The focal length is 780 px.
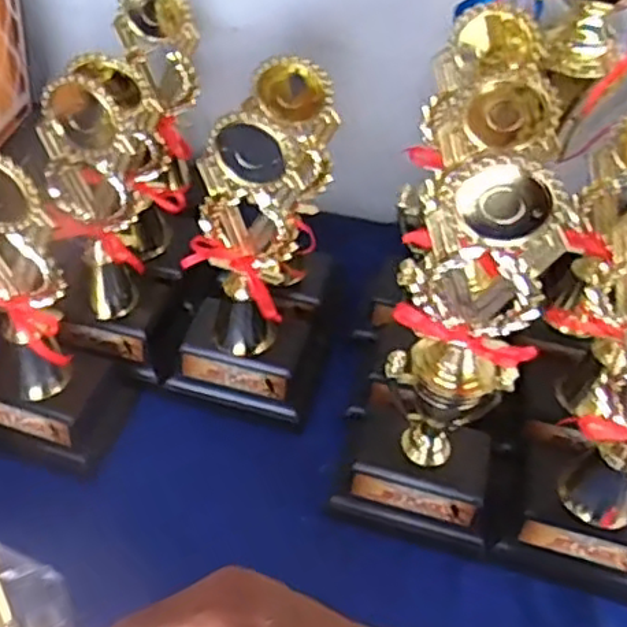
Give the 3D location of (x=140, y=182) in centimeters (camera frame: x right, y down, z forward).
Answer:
(-13.8, -10.3, 61.5)

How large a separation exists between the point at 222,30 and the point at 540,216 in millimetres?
415

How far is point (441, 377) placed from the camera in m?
0.490

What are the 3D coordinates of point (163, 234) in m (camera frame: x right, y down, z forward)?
(-0.131, -0.068, 0.672)

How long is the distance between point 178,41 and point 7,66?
0.479ft

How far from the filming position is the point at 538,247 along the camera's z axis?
0.421 meters

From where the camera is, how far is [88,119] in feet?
1.690

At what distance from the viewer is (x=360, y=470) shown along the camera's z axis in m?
0.549

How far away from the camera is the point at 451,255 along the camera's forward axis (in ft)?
1.446

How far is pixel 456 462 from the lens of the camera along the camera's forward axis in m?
0.560

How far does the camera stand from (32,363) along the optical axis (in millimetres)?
551

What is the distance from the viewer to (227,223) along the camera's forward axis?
0.552 m

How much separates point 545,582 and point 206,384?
0.290 meters

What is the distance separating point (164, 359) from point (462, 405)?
25.1 cm

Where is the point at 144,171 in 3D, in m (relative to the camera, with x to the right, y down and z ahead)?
(-0.134, -0.111, 0.609)

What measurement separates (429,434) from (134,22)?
404mm

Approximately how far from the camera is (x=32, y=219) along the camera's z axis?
0.465 m

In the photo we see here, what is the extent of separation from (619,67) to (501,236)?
0.275 metres
